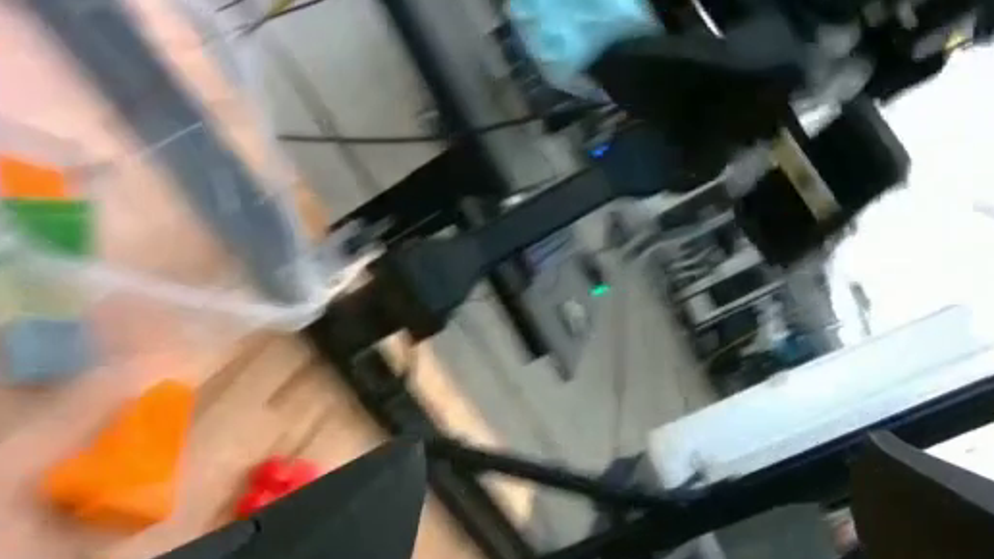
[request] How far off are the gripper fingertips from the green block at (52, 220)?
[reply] about 42.6 cm
